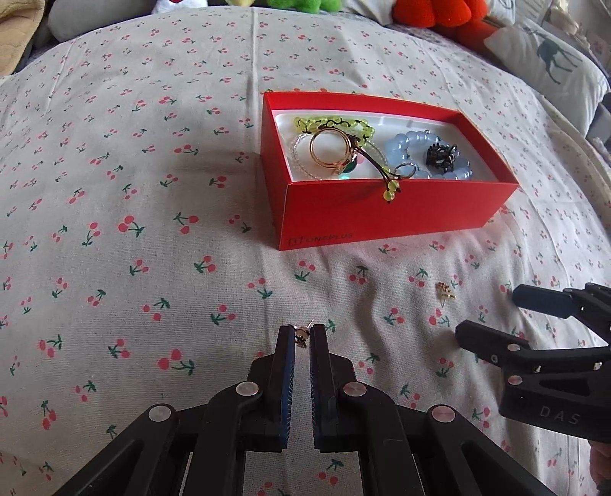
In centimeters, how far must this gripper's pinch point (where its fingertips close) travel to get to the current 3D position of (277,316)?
2.1

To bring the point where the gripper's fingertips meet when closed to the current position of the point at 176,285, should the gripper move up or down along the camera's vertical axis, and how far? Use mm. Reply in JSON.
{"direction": "up", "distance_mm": 19}

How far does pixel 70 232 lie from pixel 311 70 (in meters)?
0.31

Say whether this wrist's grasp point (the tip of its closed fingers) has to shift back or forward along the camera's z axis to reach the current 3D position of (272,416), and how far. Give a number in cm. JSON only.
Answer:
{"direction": "back", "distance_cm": 6.3}

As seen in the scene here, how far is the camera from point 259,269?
0.16 m

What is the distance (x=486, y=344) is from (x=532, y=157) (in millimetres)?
368

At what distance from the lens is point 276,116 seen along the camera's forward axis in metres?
0.17

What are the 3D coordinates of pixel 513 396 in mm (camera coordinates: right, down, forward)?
(91, 62, 85)

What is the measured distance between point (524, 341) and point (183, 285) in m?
0.19

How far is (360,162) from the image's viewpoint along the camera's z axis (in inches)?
6.69

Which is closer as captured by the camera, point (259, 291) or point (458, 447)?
point (458, 447)

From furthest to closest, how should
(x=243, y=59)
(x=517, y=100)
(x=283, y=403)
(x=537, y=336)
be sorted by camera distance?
1. (x=517, y=100)
2. (x=243, y=59)
3. (x=537, y=336)
4. (x=283, y=403)

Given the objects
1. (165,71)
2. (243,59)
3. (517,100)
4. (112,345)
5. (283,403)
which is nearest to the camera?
(283,403)

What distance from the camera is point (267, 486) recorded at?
9.6 centimetres

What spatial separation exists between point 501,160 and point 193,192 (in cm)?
23.7

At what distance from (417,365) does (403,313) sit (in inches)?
1.33

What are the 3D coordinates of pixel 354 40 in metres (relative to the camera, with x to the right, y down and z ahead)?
(0.073, -0.324, 0.320)

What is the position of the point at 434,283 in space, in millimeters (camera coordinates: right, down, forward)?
(87, 19, 173)

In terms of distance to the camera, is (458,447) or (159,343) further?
(159,343)

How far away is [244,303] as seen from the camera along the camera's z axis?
0.14m

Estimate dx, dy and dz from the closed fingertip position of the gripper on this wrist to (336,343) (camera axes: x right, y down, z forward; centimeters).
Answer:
(1.7, 1.2, 1.5)

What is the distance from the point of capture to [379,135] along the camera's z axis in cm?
19.0

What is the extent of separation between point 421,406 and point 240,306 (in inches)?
4.53

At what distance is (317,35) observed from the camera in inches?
12.19

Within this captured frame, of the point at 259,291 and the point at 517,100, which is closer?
the point at 259,291

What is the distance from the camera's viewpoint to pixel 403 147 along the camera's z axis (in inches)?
7.22

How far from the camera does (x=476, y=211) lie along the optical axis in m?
0.18
